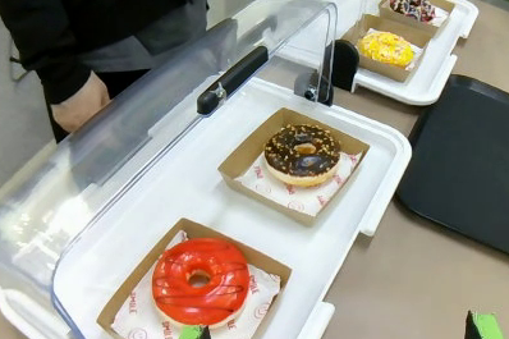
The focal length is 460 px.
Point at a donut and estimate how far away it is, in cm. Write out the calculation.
Position in the image: (215, 264)
Edges: (152, 282), (248, 282)
Size in pixels = 248 - 152 = 96 px
Actual size ≈ 9.1 cm
Depth = focal length × actual size / size in pixels = 460 × 9.1 / 96 = 43.6 cm
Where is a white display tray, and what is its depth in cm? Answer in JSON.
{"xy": [182, 187], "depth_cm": 53.3}
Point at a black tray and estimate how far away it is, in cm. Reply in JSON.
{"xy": [494, 169], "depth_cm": 62.3}
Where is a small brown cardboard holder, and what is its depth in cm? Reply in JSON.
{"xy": [241, 159], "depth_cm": 54.7}
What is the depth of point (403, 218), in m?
0.54
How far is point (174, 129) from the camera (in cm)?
32.1
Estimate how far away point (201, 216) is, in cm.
50.8
